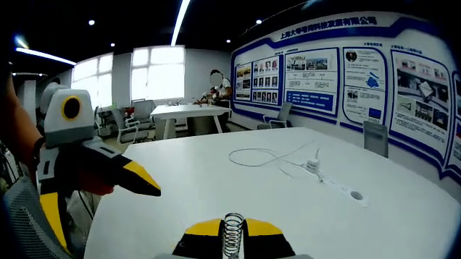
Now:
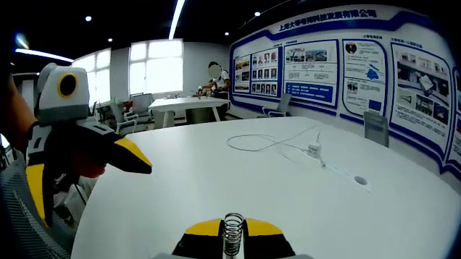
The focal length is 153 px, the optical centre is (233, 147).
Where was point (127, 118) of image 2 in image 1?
[129, 124]
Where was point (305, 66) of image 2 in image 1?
[306, 75]
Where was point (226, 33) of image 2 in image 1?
[228, 40]
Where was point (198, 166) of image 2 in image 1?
[202, 182]
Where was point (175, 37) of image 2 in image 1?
[177, 44]
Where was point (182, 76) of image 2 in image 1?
[183, 83]
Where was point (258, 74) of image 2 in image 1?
[259, 82]
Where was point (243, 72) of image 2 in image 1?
[244, 80]
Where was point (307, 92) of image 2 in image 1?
[308, 100]
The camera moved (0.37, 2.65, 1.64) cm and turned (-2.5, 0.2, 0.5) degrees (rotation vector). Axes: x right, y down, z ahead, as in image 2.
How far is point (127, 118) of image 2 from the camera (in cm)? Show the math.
In image 1: (129, 124)
Lens distortion: too large to triangulate
Estimated depth ≈ 207.2 cm
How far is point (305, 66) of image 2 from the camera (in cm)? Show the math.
In image 1: (306, 75)
Lens distortion: too large to triangulate
Estimated depth ≈ 207.7 cm
